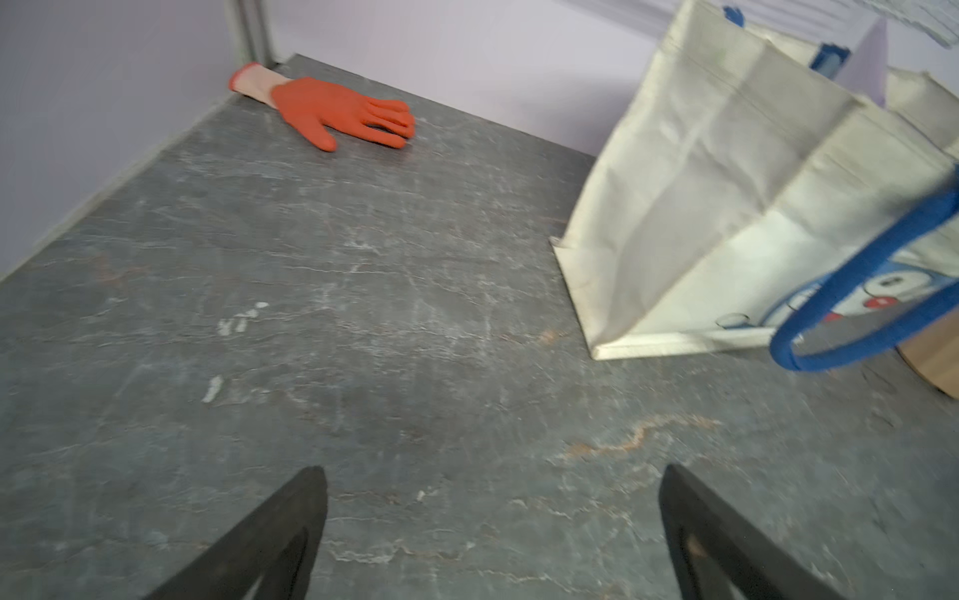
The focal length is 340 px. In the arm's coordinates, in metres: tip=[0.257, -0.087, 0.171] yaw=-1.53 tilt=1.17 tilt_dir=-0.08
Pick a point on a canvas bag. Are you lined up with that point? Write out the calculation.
Canvas bag: at (754, 171)
Where the gripper would land if lowered vertically: (412, 543)
Gap right in the picture ≈ 0.171 m
Gap up in the picture ≈ 0.170 m
Picture right, in the arm's axes = (cos(yaw), sin(yaw)) = (cos(-1.53), sin(-1.53)) = (0.041, -0.999)
Picture up, in the arm's axes = (-sin(yaw), cos(yaw)) = (0.999, 0.041)
Move = gap right × picture right + gap up × picture up = 0.171 × (0.041, -0.999) + 0.170 × (0.999, 0.041) = (0.177, -0.164) m
New position = tip + move = (0.257, -0.087) + (0.177, -0.164) = (0.434, -0.251) m
Length of the move = √(0.177² + (-0.164)²) = 0.241 m
Lined up (within 0.02 m)? 0.241 ≥ 0.02, so no
